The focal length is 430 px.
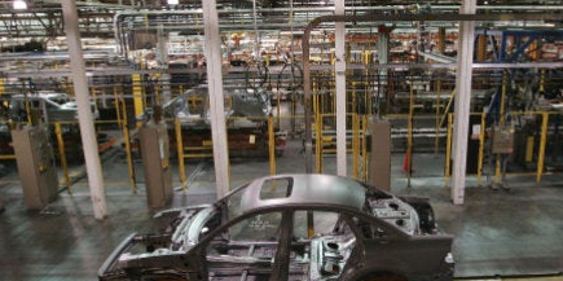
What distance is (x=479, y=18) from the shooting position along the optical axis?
6005 millimetres

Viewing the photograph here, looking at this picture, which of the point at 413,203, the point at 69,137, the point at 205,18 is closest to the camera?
the point at 413,203

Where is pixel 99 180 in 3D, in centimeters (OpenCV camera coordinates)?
(-347, 78, 868)

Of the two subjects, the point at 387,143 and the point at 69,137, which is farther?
the point at 69,137

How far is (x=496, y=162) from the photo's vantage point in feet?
32.5

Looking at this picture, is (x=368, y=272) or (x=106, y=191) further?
(x=106, y=191)

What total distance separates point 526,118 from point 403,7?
4.97 metres

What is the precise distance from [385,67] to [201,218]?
4.48m

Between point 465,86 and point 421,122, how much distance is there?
724cm

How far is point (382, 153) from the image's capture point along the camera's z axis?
8118mm

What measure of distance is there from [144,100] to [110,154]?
7.79 feet

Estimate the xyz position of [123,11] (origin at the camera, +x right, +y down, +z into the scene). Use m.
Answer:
(-3.63, -3.01, 10.59)

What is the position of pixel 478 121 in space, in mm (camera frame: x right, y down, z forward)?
(4504, -448, 9415)

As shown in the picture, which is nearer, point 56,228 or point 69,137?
point 56,228

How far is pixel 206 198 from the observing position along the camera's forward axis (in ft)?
31.1

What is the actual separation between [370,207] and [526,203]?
5.13m

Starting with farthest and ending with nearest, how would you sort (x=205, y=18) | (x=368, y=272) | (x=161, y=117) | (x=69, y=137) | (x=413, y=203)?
(x=69, y=137), (x=161, y=117), (x=205, y=18), (x=413, y=203), (x=368, y=272)

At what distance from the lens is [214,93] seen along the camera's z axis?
8.20m

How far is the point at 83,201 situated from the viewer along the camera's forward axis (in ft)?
32.0

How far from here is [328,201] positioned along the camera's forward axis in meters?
4.39

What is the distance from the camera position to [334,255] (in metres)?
5.09

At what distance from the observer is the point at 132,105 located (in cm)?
1941

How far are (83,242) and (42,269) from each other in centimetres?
91
